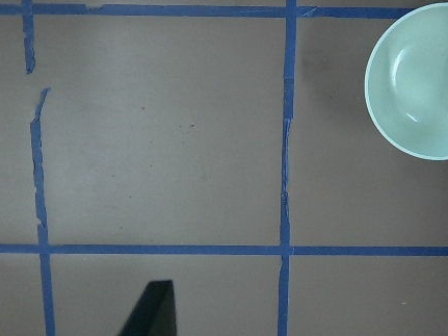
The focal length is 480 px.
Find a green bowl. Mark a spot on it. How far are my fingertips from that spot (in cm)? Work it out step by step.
Where the fingertips would meet: pixel (318, 288), depth ≈ 16.0 cm
Green bowl: pixel (443, 70), depth ≈ 46.1 cm
Ahead = object depth − fingertip depth = 46.1 − 16.0 = 30.1 cm
Right of the fingertips ≈ 14.1 cm
Down from the fingertips ≈ -10.0 cm
Total distance = √(ahead² + right² + down²) = √(30.1² + 14.1² + (-10.0)²) = 34.7 cm
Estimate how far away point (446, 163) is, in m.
0.483
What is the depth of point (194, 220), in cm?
48.8
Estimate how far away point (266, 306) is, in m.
0.507
